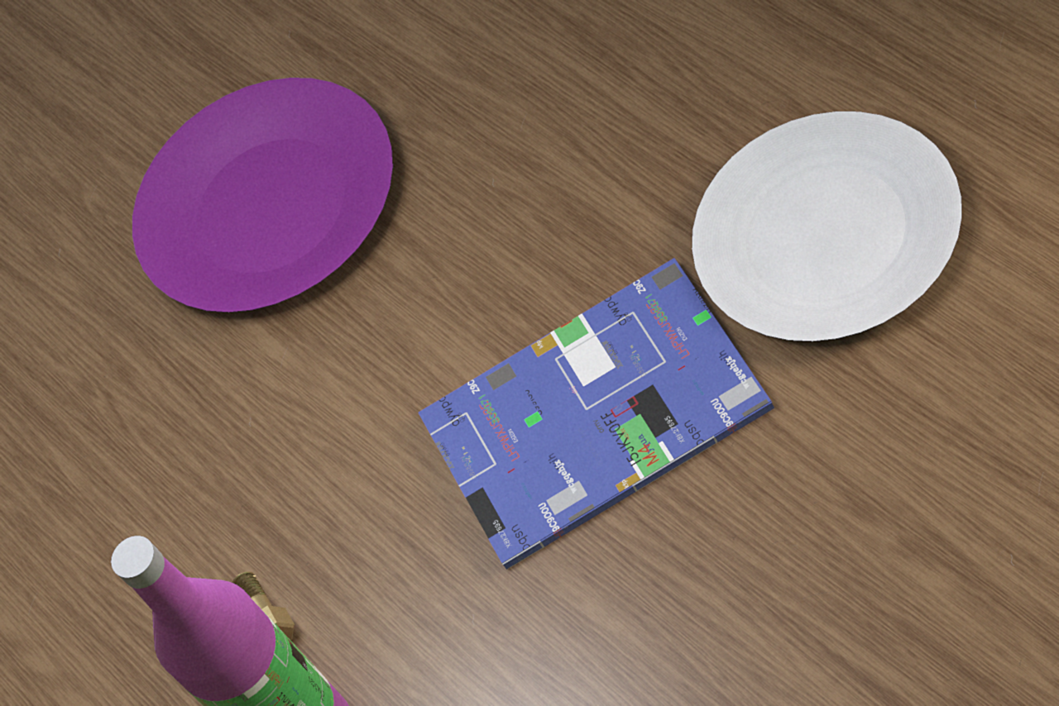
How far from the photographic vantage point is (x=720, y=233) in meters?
1.971

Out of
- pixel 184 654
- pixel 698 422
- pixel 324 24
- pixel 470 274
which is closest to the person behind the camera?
pixel 184 654

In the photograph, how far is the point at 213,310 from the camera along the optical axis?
2.075 m

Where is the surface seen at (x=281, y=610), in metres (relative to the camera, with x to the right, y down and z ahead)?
(-0.190, 0.197, 1.907)

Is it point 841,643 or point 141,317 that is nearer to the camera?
point 841,643

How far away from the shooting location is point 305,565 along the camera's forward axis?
194.7 cm

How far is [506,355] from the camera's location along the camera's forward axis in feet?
6.528

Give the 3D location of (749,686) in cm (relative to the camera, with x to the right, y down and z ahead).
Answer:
(15.7, 23.8, 177.7)

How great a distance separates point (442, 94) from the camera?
7.061 feet

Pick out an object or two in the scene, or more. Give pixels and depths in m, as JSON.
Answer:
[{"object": "bottle", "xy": [218, 637], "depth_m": 1.686}, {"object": "plate", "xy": [261, 194], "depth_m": 2.152}]

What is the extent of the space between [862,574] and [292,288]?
556mm

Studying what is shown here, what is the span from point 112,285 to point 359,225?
236 mm

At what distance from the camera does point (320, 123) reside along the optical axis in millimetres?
2165

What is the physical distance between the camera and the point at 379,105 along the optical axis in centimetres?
216.8

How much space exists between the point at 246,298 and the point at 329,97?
0.206 metres

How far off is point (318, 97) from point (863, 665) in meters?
0.737

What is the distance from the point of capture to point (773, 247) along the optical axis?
77.11 inches

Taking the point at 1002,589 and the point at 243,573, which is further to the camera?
the point at 243,573
